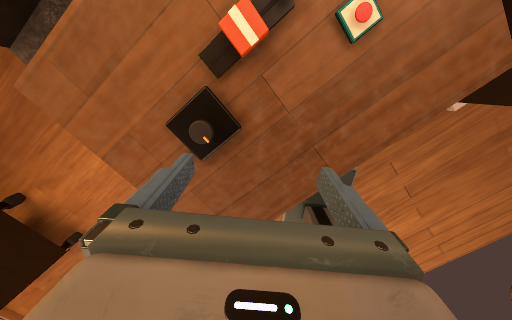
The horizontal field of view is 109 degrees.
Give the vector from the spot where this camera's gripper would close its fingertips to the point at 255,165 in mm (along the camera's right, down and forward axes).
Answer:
(-3, 10, 475)

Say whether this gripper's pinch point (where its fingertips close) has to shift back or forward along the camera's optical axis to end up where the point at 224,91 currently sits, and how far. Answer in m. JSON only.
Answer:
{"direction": "forward", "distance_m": 0.386}

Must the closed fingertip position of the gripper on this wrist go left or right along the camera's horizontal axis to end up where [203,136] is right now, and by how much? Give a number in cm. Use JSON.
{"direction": "left", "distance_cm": 15.0}

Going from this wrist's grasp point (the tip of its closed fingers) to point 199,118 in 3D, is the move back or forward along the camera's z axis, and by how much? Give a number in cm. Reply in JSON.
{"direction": "forward", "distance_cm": 38.8}

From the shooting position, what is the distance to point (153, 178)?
0.12 metres

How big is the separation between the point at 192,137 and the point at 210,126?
2.42 inches

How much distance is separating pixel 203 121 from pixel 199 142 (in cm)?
6.2

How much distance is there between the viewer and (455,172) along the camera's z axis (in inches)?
59.01

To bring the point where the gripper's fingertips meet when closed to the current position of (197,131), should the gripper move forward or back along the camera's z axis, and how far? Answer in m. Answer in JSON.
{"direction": "forward", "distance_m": 0.350}

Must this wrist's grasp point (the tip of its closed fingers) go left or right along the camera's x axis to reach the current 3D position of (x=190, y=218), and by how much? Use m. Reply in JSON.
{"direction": "left", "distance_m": 0.027}

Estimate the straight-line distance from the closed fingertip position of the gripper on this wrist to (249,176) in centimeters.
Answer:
49.4

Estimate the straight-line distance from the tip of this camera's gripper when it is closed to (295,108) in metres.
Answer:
0.46

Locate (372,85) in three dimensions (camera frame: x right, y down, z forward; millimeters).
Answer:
(347, -222, 545)

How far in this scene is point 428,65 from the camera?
52.6 centimetres

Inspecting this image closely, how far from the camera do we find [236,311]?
0.04 meters

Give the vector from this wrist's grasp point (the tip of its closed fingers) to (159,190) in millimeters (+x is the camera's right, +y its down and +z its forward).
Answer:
(-57, 9, -57)

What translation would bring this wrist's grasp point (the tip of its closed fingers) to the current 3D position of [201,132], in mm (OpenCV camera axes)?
(-154, -86, 351)

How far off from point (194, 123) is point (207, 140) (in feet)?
0.19

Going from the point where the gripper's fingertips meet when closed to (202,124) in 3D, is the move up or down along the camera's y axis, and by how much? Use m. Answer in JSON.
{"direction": "up", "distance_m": 0.107}

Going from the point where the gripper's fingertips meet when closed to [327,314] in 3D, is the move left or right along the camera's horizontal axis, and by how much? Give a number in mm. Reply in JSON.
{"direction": "right", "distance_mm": 17}
